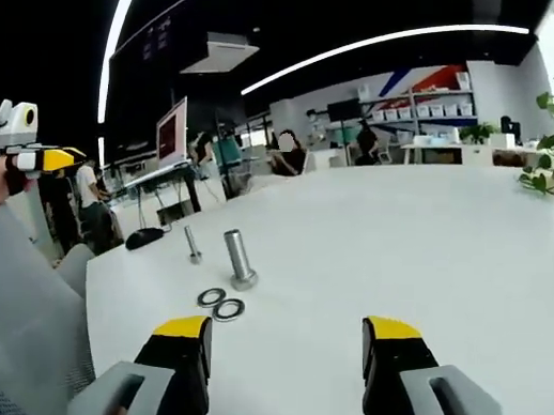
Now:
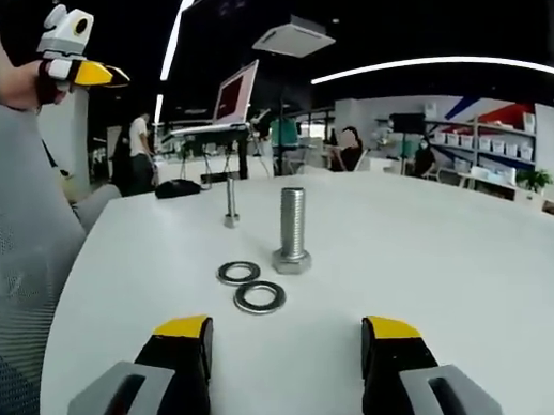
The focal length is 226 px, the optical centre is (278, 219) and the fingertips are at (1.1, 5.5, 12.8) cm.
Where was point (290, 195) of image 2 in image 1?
[231, 237]
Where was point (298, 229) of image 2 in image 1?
[243, 258]
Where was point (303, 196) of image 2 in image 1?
[239, 236]
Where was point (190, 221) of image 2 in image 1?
[162, 264]
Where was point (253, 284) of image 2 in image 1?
[222, 302]
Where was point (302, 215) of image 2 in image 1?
[243, 249]
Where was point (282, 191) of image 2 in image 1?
[225, 235]
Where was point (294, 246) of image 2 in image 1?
[243, 270]
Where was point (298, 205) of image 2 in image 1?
[238, 244]
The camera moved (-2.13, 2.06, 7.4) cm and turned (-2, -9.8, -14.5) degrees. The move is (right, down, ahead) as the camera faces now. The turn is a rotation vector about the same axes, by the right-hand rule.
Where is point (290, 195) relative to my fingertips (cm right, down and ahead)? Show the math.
Match in image 1: (231, 237)
Lens distortion: small
Without the rotation = (231, 237) rotated by (2, 9.8, 14.5) degrees = (268, 222)
Parallax in y = 222 - 195 = 27 px
Pixels from centre = 222 - 219 = 3 px
Depth = (focal length * move down - pixels from centre * move ahead) / parallax = (226 * 2.06 - 3 * 7.4) / 27 = (465.56 - 22.2) / 27 = 443.36 / 27 = 16.4 cm
Right of the camera = (x - centre x) * depth / focal length = (290 - 278) * 16.4 / 226 = 0.9 cm
Down from the camera = (y - centre y) * depth / focal length = (195 - 219) * 16.4 / 226 = -1.7 cm
Offset = (right, down, depth) - fingertips = (0.9, -1.7, 16.4) - (1.1, 5.5, 12.8) = (-0.2, -7.2, 3.6) cm
Between the fingers? no
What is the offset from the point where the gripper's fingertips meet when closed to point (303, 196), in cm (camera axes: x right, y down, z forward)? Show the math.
Match in image 1: (239, 236)
Lens distortion: small
Without the rotation = (239, 236) rotated by (2, 9.8, 14.5) degrees = (276, 223)
Parallax in x = 276 - 303 = -27 px
Pixels from centre = 276 - 278 = -2 px
Depth = (focal length * move right - pixels from centre * move ahead) / parallax = (226 * (-2.13) - (-2) * 7.4) / (-27) = (-481.38 - (-14.8)) / (-27) = -466.58 / (-27) = 17.3 cm
Right of the camera = (x - centre x) * depth / focal length = (303 - 278) * 17.3 / 226 = 1.9 cm
Down from the camera = (y - centre y) * depth / focal length = (196 - 219) * 17.3 / 226 = -1.8 cm
Offset = (right, down, depth) - fingertips = (1.9, -1.8, 17.3) - (1.1, 5.5, 12.8) = (0.8, -7.3, 4.5) cm
Between the fingers? no
